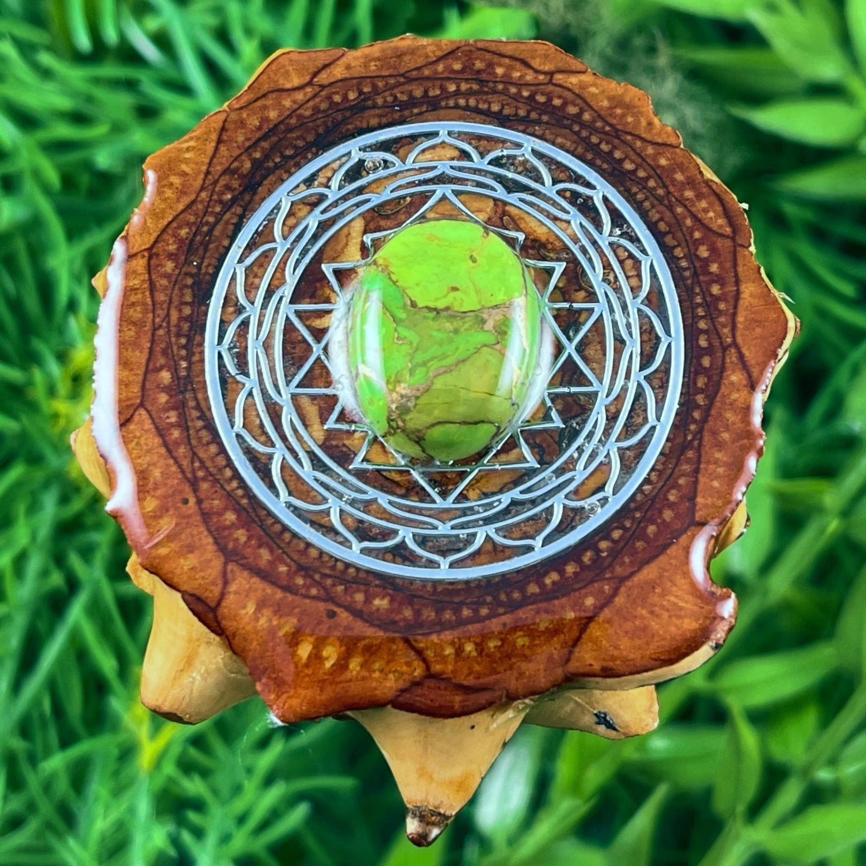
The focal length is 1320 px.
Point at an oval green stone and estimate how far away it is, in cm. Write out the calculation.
Pixel: (443, 340)
Opposite edges: (432, 459), (453, 220)
Size in pixels = √((453 − 432)² + (459 − 220)²) = 240 px
Real size ≈ 1.4 cm
Distance from the camera = focal length × real size / size in pixels = 1320 × 1.4 / 240 = 7.7 cm
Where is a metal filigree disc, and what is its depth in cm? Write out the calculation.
Pixel: (520, 465)
Opposite edges: (209, 365), (680, 343)
Size in pixels = √((680 − 209)² + (365 − 343)²) = 472 px
Real size ≈ 3.1 cm
Distance from the camera = focal length × real size / size in pixels = 1320 × 3.1 / 472 = 8.7 cm
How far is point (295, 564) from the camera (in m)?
0.081
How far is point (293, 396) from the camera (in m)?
0.085
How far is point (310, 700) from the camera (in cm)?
7.9
